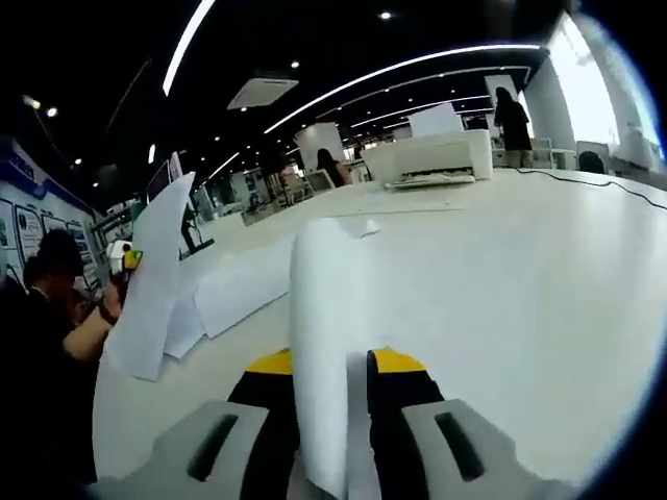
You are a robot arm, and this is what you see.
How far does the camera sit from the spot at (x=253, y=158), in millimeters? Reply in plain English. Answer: The depth of the spot at (x=253, y=158) is 5065 millimeters.
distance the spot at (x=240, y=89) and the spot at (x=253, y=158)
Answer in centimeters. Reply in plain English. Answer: A string stretched from the spot at (x=240, y=89) to the spot at (x=253, y=158) would measure 282.7 centimeters.
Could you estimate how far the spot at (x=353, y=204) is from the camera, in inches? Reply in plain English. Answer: The range from the camera to the spot at (x=353, y=204) is 23.2 inches.
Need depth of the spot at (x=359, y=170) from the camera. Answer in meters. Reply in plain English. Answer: The distance between the lens and the spot at (x=359, y=170) is 3.585 meters.
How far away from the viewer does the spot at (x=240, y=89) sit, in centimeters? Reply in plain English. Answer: From the viewpoint of this photo, the spot at (x=240, y=89) is 233.0 centimeters away.
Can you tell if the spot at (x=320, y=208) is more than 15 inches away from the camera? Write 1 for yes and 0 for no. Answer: 1
